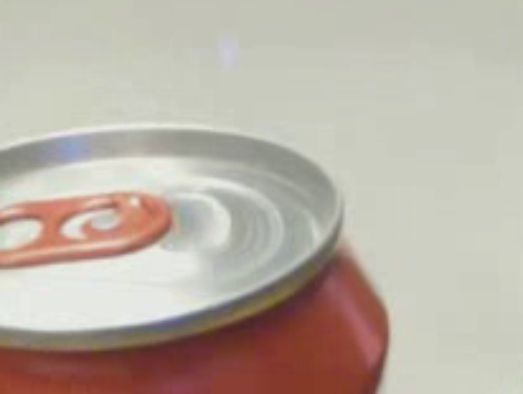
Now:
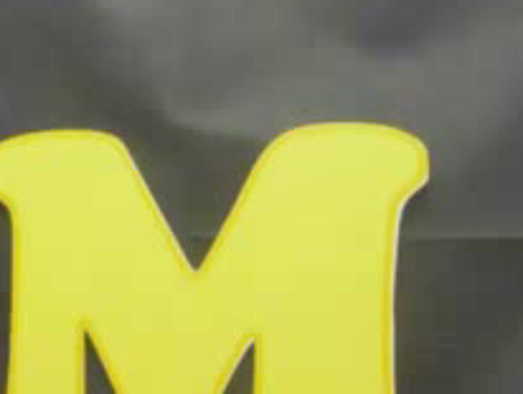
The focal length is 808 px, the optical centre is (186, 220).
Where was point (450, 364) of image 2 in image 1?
out of view
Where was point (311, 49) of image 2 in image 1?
out of view
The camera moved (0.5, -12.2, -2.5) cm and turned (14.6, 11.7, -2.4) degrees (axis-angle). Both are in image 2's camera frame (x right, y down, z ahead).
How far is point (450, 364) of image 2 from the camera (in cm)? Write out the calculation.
Same point in image 1: out of view, so can't triangulate
Estimated depth ≈ 54.9 cm
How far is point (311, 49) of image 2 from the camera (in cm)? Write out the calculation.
Same point in image 1: out of view, so can't triangulate
Estimated depth ≈ 60.6 cm
